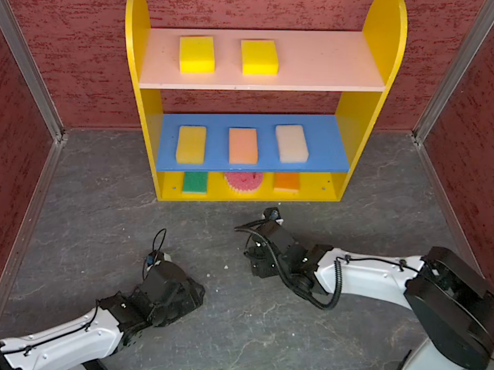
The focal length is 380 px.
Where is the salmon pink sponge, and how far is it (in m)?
(243, 141), 0.983 m
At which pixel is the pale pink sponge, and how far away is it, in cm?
(292, 142), 99.1 cm
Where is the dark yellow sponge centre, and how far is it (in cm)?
(191, 147), 98.0 cm
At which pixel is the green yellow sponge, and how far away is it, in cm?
(195, 182), 107.1 cm
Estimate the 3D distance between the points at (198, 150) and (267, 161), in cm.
18.0
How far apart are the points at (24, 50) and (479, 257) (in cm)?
133.5
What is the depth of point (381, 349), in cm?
82.2
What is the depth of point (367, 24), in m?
0.866
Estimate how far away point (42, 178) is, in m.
1.176
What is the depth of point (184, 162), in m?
0.975
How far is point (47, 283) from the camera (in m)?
0.912
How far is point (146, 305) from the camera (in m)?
0.666
